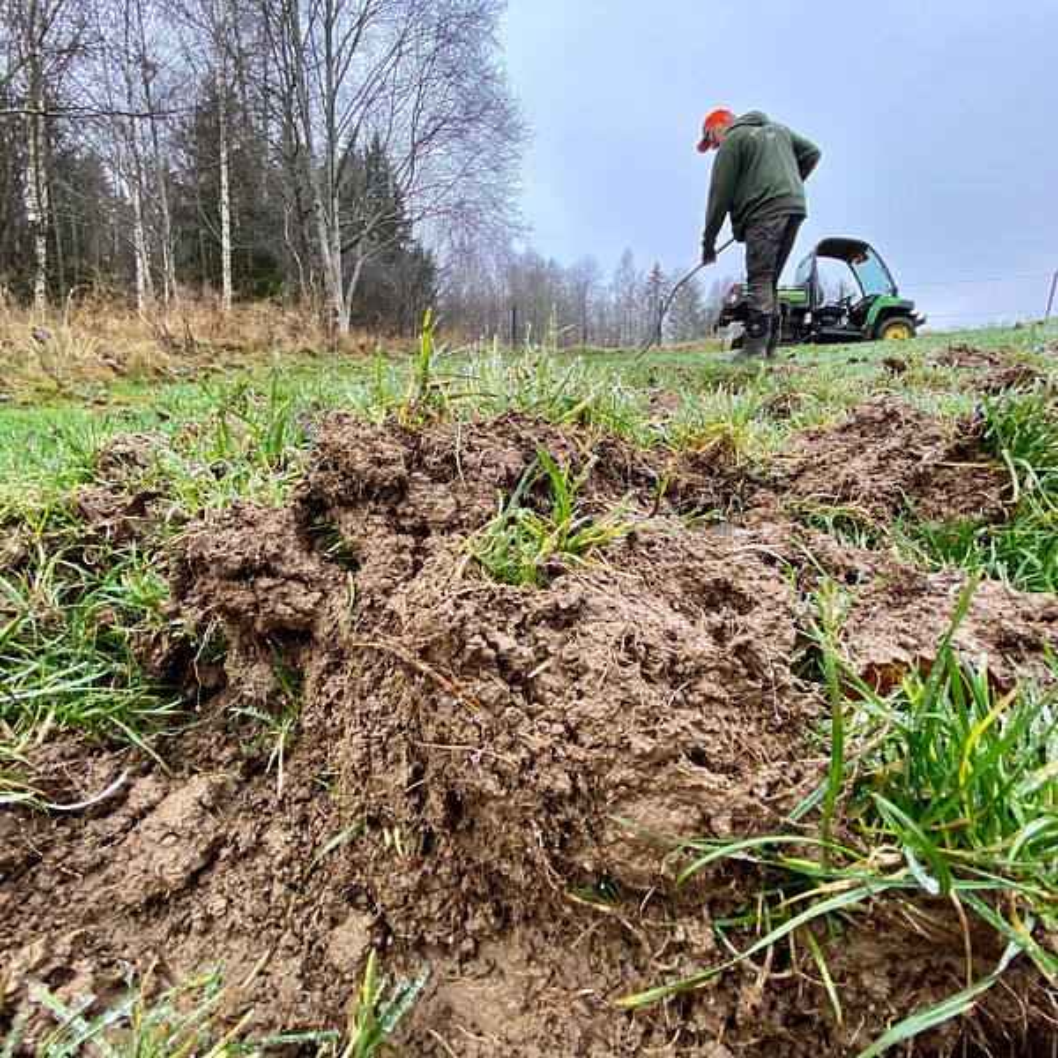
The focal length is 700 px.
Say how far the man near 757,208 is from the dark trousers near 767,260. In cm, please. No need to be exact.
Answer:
38
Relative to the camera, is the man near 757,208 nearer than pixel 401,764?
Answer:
no
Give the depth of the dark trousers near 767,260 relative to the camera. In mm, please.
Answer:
4982
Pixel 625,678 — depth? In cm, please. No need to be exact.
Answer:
141
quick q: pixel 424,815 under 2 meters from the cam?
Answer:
yes
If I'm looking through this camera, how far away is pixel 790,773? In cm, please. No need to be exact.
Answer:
136
